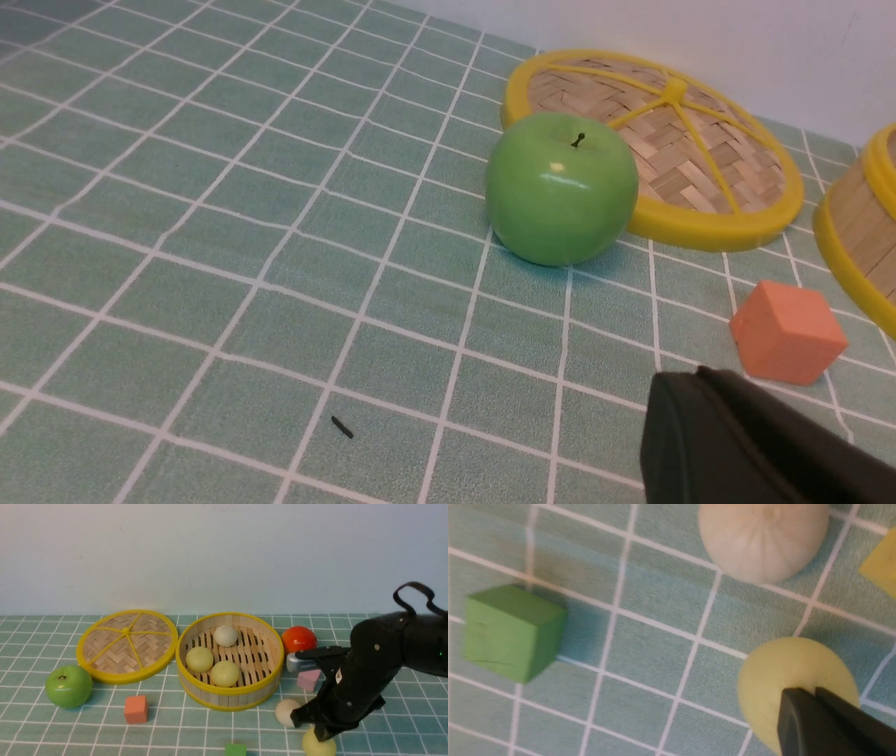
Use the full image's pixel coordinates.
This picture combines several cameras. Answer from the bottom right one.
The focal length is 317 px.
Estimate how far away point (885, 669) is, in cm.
16.6
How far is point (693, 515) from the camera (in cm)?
15.1
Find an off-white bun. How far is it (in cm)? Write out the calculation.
Position in the image: (763, 538)
Opposite edges: (703, 544), (821, 544)
Apparent size = 821 - 703 = 118 px
Actual size ≈ 4.7 cm
Depth = focal length * actual size / apparent size = 317 * 4.7 / 118 = 12.6 cm
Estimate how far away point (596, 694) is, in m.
0.194
